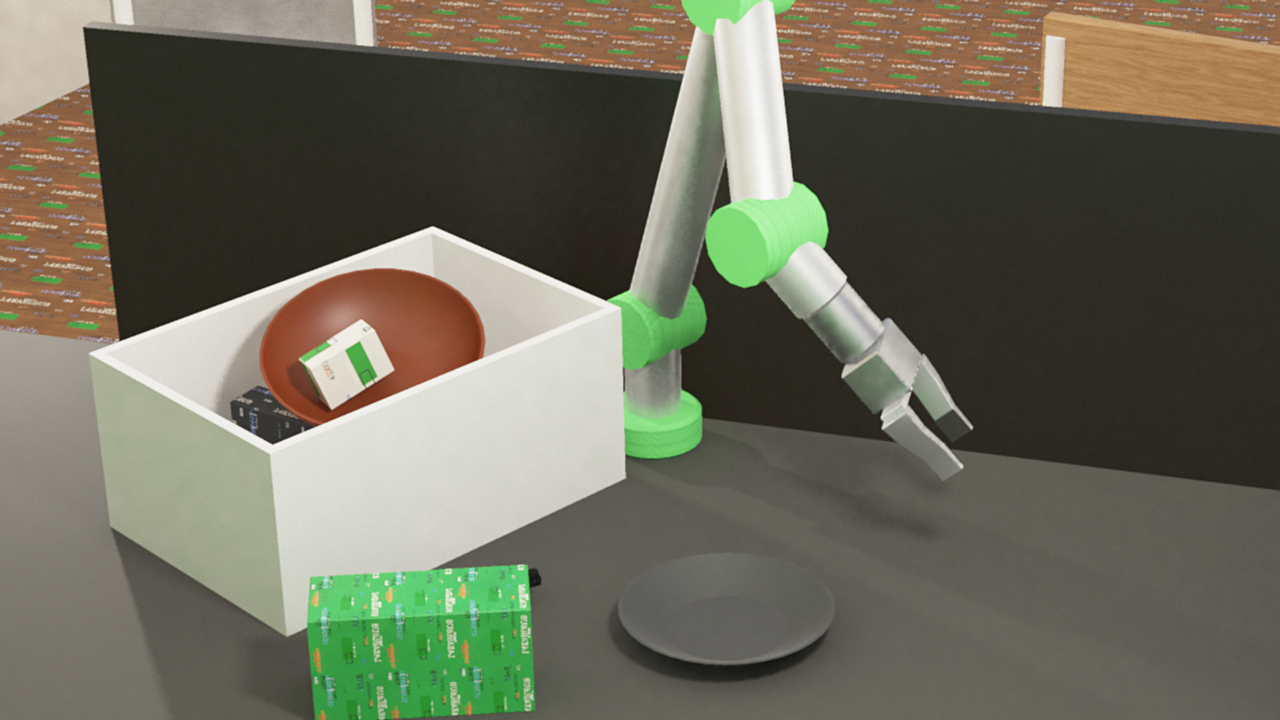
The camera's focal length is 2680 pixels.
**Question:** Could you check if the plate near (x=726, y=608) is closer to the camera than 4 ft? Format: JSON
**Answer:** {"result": false}

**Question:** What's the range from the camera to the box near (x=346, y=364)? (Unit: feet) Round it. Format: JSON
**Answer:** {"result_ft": 8}

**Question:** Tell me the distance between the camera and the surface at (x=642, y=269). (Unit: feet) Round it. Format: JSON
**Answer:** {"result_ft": 8}

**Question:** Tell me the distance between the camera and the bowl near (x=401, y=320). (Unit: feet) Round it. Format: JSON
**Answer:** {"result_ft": 8}

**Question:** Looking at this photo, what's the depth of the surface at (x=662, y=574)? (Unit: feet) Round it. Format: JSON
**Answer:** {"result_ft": 7}

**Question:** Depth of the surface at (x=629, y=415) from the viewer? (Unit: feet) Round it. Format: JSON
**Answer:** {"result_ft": 8}

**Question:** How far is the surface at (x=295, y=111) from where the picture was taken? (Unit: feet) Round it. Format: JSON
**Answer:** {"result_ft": 9}

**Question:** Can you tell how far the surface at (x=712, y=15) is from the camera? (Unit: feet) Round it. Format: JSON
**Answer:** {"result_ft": 7}

